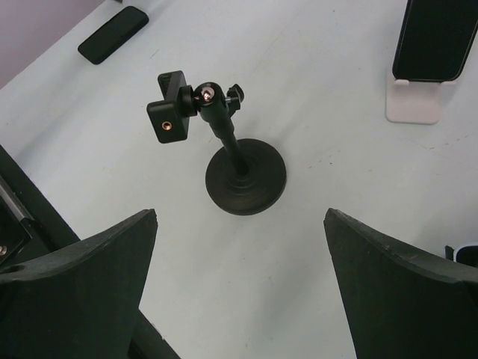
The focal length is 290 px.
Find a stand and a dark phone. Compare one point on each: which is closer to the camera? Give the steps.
Stand: pixel (414, 102), depth: about 39.8 cm
Dark phone: pixel (438, 28), depth: about 32.2 cm
Comparison: 32.2 < 39.8
Closer: dark phone
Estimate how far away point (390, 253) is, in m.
0.086
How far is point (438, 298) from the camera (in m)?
0.063
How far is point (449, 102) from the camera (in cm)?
39.5
